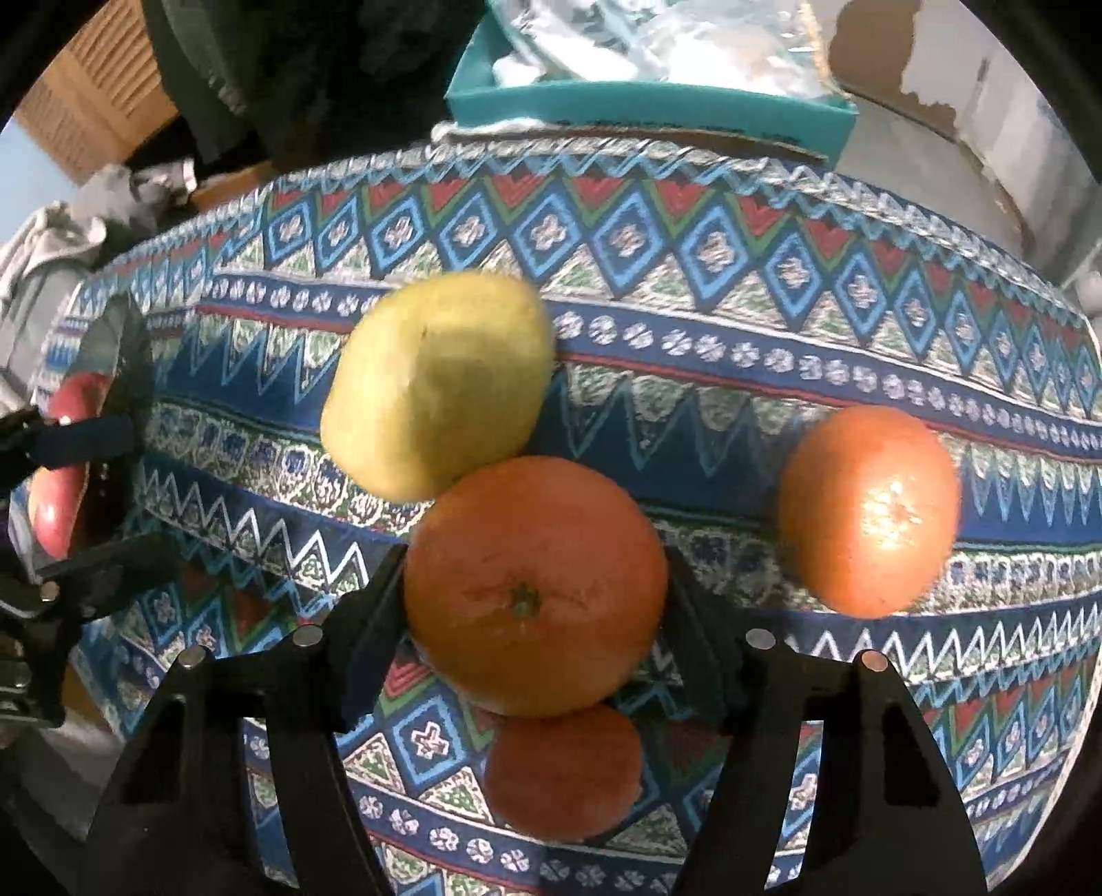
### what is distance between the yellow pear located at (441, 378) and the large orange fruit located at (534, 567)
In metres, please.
0.051 metres

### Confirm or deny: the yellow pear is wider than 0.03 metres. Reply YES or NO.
YES

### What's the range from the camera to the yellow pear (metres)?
0.103 metres

